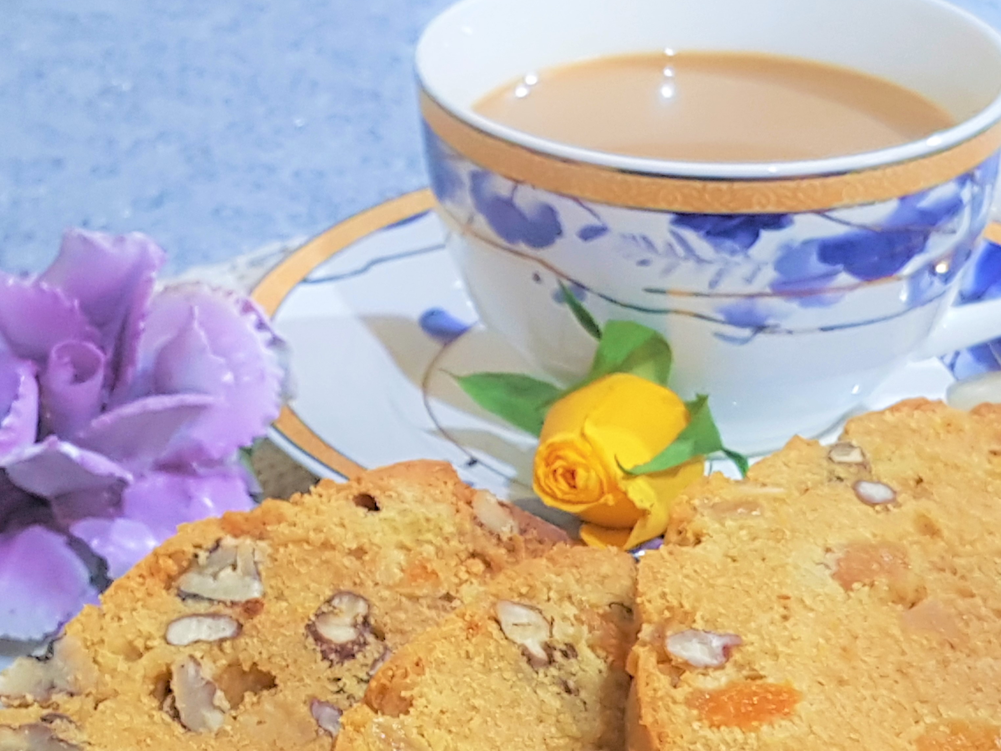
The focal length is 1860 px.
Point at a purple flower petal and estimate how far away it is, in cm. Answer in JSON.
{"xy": [161, 512], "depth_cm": 27.3}
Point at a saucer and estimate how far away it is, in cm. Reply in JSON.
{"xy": [431, 337], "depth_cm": 31.2}
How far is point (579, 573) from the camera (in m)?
0.26
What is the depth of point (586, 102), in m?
0.31
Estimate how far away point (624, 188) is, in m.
0.26
